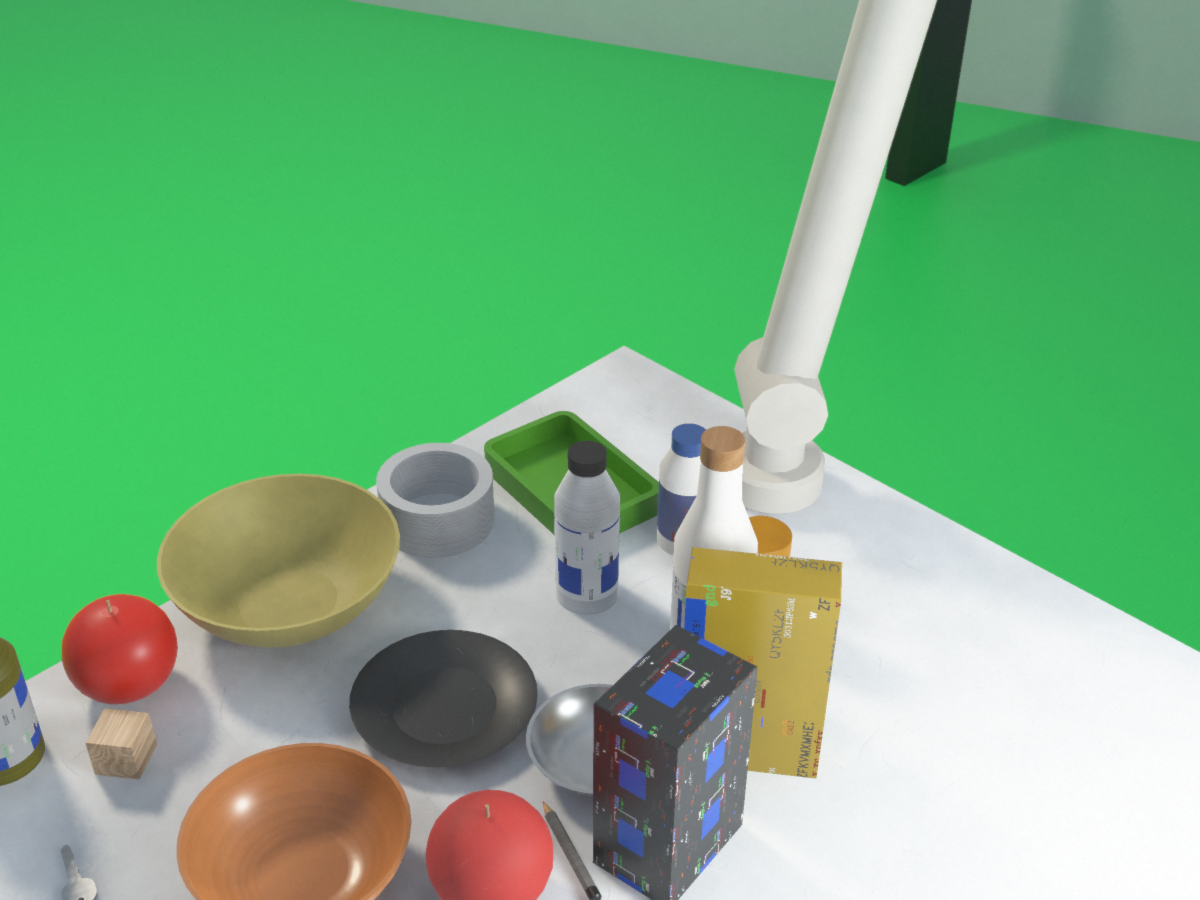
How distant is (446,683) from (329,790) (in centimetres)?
13.8

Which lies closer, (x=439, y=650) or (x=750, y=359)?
(x=439, y=650)

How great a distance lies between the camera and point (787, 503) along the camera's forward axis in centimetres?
130.6

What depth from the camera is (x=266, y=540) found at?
1258 mm

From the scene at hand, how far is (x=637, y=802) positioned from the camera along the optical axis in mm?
947

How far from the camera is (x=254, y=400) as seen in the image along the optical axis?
2903mm

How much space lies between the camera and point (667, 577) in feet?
4.101

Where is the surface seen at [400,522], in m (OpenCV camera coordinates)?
(-0.167, 0.061, 1.254)

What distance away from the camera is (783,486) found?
1296 millimetres

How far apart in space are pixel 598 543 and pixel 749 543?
0.156 m

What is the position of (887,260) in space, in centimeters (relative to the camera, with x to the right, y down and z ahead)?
(64.5, -42.5, 335.2)

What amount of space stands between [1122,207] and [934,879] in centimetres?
288.2

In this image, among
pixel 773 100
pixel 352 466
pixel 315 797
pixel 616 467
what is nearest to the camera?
pixel 315 797

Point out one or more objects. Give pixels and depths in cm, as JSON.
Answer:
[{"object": "bowl", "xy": [279, 558], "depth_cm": 125.6}, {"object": "pencil", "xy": [571, 854], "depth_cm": 101.3}]

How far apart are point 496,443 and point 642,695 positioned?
475 mm

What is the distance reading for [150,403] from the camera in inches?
113.90

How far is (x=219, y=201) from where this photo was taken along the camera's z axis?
140.09 inches

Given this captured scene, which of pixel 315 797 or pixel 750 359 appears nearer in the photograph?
pixel 315 797
